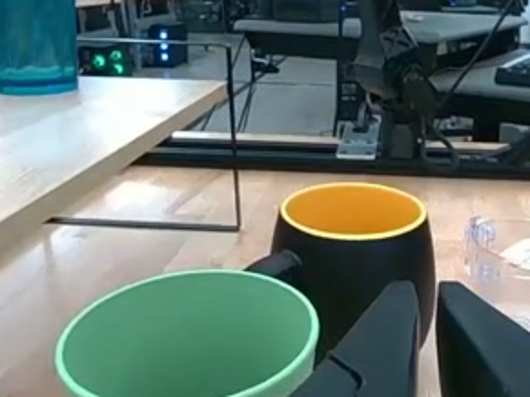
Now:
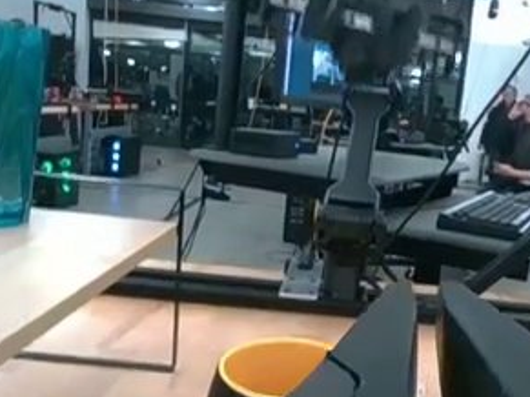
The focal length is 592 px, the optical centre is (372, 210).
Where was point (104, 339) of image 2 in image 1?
[171, 206]
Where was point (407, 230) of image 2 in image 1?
[462, 87]
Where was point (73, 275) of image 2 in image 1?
[125, 131]
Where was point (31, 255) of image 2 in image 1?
[85, 114]
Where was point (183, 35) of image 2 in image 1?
out of view
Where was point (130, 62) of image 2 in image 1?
out of view
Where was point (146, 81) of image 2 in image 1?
out of view
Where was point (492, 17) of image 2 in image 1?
out of view
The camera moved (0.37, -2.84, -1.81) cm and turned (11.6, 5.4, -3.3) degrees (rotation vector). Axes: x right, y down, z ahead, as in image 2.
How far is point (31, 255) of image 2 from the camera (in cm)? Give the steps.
Same point in image 1: (85, 114)
Lens distortion: small
Corrected for the turn = (85, 114) rotated by (-11.6, -5.4, 3.3) degrees = (21, 214)
Disparity in y = 214 - 255 = -41 px
Pixels from centre = 214 - 210 = 4 px
Depth = (focal length * move down - pixels from centre * move ahead) / disparity = (592 * (-2.84) - 4 * (-1.81)) / (-41) = (-1681.28 - (-7.24)) / (-41) = -1674.04 / (-41) = 40.8 cm
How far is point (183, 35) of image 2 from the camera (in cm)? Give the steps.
Same point in image 1: out of view, so can't triangulate
Depth: about 488.1 cm
